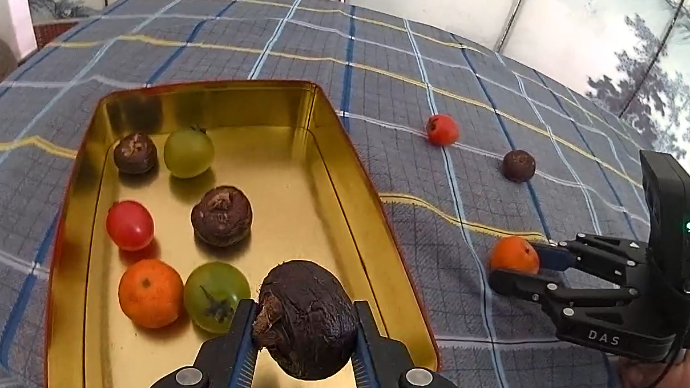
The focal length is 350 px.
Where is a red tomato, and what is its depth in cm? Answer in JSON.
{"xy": [130, 225], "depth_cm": 18.8}
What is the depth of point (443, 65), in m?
0.47
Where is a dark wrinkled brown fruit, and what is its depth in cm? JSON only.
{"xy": [305, 322], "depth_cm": 9.7}
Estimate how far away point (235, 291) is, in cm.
16.8
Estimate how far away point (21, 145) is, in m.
0.24
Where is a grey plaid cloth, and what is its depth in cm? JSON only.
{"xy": [9, 158], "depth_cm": 23.1}
